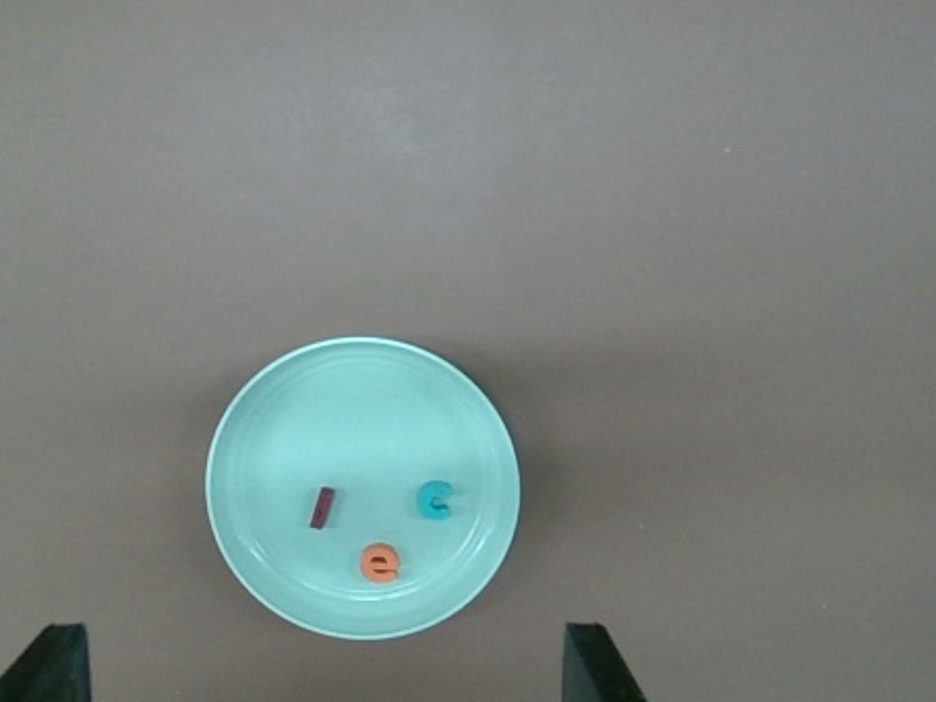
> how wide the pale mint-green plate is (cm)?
19.5 centimeters.
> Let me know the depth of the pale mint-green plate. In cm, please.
51.7 centimeters.
